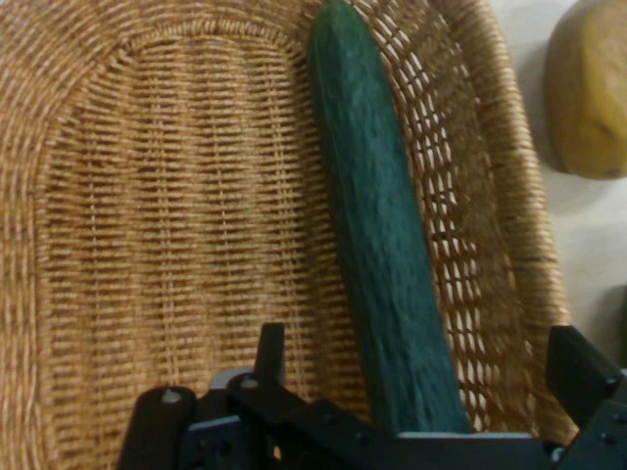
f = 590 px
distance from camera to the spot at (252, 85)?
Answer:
0.313 m.
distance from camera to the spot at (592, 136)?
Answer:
0.269 m.
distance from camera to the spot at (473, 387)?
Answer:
0.260 m.
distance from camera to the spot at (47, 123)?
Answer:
0.302 m.
